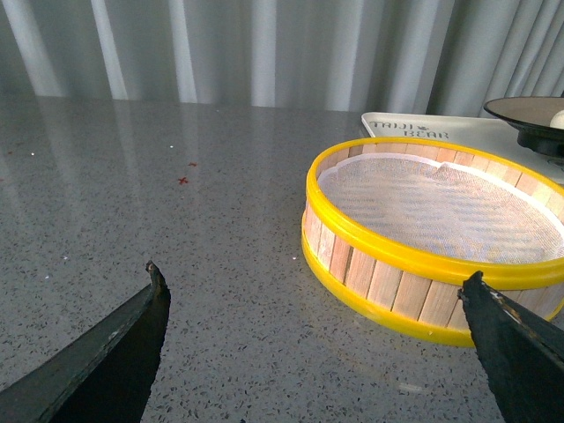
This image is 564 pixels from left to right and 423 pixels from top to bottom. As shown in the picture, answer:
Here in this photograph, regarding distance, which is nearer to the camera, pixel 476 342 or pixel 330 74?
pixel 476 342

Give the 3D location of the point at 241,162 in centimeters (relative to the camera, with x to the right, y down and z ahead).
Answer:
(-5.4, -7.3, 47.4)

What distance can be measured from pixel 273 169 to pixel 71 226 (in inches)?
9.40

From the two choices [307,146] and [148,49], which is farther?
[148,49]

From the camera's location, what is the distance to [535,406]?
76 mm

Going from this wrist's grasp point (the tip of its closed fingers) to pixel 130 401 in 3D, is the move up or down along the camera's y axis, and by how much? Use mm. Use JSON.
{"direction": "down", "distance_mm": 21}

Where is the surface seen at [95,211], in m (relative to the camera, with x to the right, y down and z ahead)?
(-0.187, -0.006, 0.353)

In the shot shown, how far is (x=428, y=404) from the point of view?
19.5cm

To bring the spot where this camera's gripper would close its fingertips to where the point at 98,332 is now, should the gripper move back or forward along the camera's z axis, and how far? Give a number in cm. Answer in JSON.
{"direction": "back", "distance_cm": 2.7}

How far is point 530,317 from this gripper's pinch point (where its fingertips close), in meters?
0.053

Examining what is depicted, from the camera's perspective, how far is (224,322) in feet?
0.780

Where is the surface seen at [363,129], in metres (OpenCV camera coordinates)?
(0.149, -0.159, 0.637)

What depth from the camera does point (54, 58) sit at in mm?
663

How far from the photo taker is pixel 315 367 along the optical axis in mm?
212

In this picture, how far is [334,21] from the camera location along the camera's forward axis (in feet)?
2.090

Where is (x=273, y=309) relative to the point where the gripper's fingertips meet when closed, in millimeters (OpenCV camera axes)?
(-14, 45, 149)

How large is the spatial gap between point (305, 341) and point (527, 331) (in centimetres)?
16.6

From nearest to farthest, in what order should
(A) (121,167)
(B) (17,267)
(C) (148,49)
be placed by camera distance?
(B) (17,267), (A) (121,167), (C) (148,49)

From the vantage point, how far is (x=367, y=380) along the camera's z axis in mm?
206

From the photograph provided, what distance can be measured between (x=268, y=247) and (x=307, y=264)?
4.2 centimetres

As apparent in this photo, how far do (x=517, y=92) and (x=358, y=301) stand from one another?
2.162ft

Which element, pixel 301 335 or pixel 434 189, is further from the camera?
pixel 434 189

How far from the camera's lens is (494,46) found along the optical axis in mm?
625

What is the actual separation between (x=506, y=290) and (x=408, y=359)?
7.2 centimetres

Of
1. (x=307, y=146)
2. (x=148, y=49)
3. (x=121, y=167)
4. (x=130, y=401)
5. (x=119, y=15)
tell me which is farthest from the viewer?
(x=148, y=49)

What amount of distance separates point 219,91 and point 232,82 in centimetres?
3.1

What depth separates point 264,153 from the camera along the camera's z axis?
1.663ft
